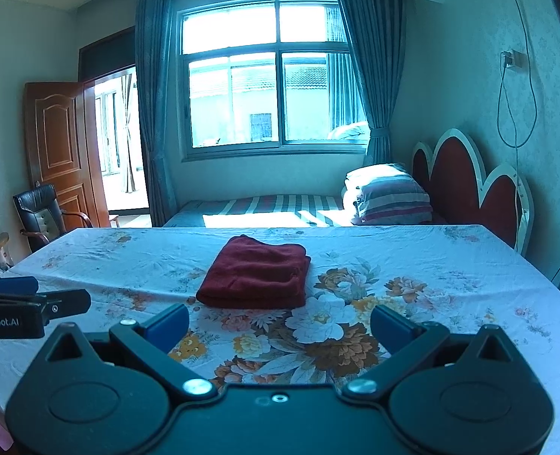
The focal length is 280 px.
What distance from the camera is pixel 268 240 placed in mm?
866

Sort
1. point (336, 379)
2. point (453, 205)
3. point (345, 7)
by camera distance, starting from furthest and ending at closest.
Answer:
1. point (345, 7)
2. point (453, 205)
3. point (336, 379)

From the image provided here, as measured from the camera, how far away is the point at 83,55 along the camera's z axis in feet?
6.36

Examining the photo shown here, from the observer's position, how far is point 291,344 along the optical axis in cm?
45.1

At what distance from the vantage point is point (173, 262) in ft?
2.43

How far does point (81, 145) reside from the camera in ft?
7.17

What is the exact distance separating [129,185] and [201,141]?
2014 millimetres

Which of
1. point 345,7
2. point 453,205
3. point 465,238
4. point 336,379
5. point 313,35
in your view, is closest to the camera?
point 336,379

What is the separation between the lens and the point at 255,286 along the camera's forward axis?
0.55 m

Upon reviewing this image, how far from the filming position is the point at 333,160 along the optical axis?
89.10 inches

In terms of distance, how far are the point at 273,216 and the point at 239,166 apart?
656mm

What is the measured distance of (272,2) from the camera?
186.3cm

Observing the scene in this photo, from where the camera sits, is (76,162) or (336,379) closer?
(336,379)

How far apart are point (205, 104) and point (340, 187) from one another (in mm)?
1400

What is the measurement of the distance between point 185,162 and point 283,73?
113.7 centimetres

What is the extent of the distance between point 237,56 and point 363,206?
1.67 meters

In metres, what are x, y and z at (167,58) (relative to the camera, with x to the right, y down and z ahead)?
(-0.953, -1.454, 1.930)

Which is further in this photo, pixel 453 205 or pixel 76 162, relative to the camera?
pixel 76 162

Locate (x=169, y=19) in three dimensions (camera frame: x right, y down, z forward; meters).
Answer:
(-0.949, -1.817, 1.787)

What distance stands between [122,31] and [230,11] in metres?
1.06

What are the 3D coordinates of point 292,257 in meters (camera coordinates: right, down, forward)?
(0.028, 0.068, 0.644)

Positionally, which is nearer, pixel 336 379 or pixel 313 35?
pixel 336 379

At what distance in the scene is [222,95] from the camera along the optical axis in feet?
7.33
